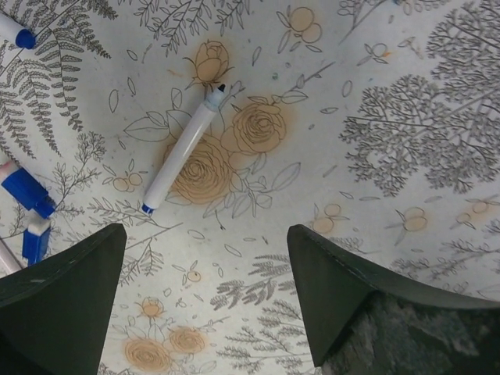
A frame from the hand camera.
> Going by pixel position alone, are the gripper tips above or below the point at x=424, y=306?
Above
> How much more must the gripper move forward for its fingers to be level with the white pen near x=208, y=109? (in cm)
5.4 centimetres
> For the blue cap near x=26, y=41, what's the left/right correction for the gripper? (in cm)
Left: 8.9 centimetres
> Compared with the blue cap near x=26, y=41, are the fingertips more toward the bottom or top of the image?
Bottom
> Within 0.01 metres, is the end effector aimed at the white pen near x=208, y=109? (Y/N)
N
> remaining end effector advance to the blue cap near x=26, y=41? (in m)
0.082 metres
